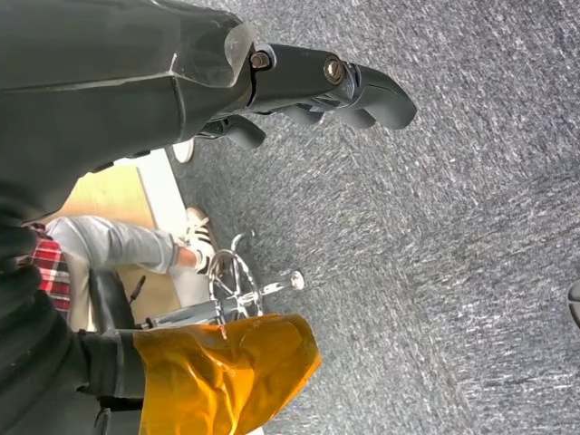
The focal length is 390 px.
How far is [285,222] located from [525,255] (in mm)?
597

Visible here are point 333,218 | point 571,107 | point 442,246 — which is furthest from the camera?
point 333,218

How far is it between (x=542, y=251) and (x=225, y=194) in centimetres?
92.7

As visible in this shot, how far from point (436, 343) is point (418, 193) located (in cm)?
28.9

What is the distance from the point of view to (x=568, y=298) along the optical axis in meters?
0.524

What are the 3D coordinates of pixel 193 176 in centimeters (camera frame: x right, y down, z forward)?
(-34.9, -14.9, 143.4)

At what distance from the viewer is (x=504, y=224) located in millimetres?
595

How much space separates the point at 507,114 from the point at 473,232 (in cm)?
19.3

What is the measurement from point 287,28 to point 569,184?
686 mm

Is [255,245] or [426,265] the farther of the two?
[255,245]

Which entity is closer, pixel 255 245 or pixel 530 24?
pixel 530 24

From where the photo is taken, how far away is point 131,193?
145.9cm

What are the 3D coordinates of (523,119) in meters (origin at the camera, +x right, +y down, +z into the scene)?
(0.338, -0.143, 0.550)

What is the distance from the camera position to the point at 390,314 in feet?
2.673

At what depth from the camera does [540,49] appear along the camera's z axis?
1.706ft

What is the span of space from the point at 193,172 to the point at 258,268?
476 millimetres

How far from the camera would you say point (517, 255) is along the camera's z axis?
0.586m

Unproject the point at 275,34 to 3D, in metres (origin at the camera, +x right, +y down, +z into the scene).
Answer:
(-0.036, -0.445, 0.955)

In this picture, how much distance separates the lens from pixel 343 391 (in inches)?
38.23

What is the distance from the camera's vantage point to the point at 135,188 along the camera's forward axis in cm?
148.2

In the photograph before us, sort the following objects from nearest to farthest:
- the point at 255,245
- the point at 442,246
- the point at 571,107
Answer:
the point at 571,107, the point at 442,246, the point at 255,245

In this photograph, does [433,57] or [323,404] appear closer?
[433,57]

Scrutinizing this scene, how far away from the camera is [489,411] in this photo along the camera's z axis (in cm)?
66.9
